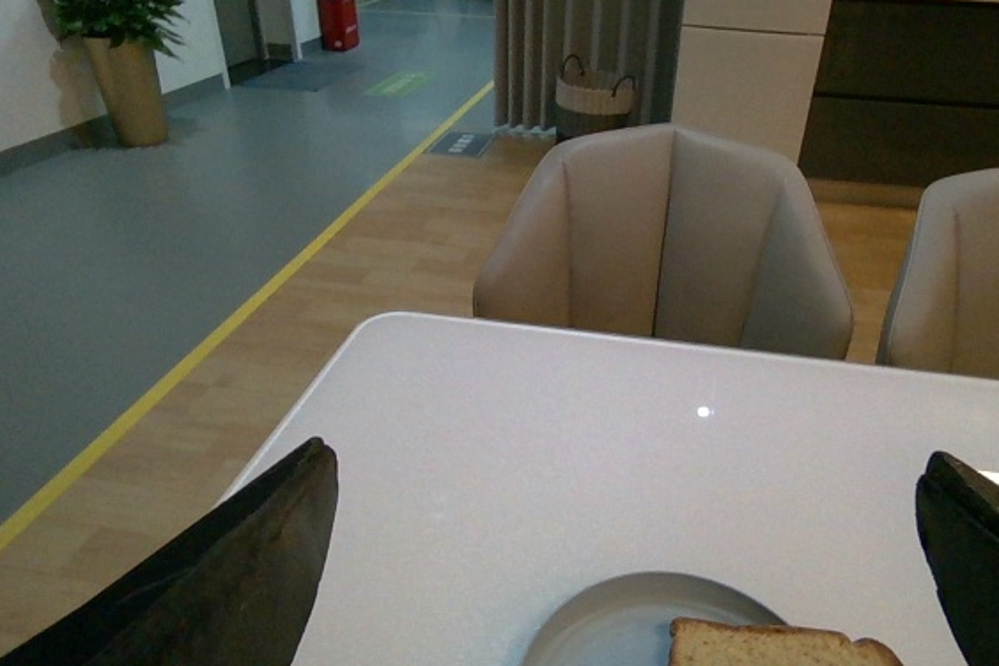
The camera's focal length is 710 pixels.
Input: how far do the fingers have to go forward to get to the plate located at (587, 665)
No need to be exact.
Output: About 0.20 m.
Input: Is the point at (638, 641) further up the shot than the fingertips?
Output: No.
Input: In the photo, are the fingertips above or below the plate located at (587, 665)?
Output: Above.
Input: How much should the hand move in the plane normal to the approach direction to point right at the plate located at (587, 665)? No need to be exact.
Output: Right 0.01 m and down 0.35 m.
